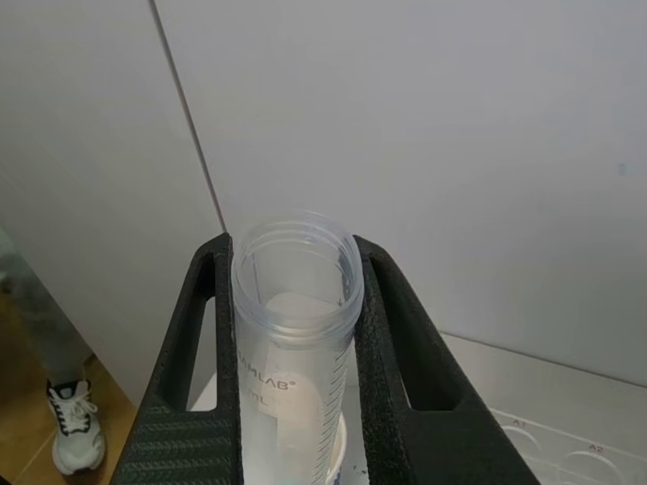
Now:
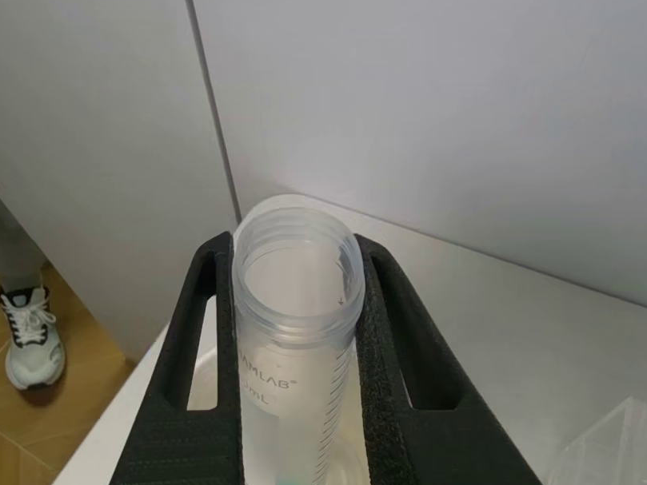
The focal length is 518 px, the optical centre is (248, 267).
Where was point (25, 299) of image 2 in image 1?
[70, 391]
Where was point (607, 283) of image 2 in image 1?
[493, 338]
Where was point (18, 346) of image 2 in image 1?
[65, 434]
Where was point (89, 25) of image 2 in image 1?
[140, 189]
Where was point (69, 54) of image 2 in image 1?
[125, 205]
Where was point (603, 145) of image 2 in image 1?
[455, 254]
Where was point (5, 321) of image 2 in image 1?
[52, 413]
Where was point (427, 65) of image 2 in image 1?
[348, 213]
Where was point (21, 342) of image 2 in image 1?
[68, 431]
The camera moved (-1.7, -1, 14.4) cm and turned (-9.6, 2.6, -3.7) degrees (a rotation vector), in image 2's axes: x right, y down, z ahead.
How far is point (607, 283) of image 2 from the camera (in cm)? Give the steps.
In image 1: (493, 338)
Lens distortion: small
With the camera's turn undone = (493, 338) rotated by (9.6, -2.6, 3.7) degrees = (460, 265)
Disparity in x = 460 − 607 = -147 px
Pixels from centre = 460 − 248 = 212 px
Depth = (focal length × move right − pixels from centre × move ahead) ÷ disparity = (518 × (-1.7) − 212 × 14.4) ÷ (-147) = (-880.6 − 3052.8) ÷ (-147) = -3933.4 ÷ (-147) = 26.8 cm
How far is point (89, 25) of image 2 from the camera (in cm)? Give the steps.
In image 1: (140, 189)
Lens distortion: small
With the camera's turn undone = (140, 189) rotated by (9.6, -2.6, 3.7) degrees = (119, 88)
Disparity in y = 88 − 25 = 63 px
Pixels from centre = 88 − 267 = -179 px
Depth = (focal length × move down − pixels from centre × move ahead) ÷ disparity = (518 × (-1) − (-179) × 14.4) ÷ 63 = (-518 − (-2577.6)) ÷ 63 = 2059.6 ÷ 63 = 32.7 cm
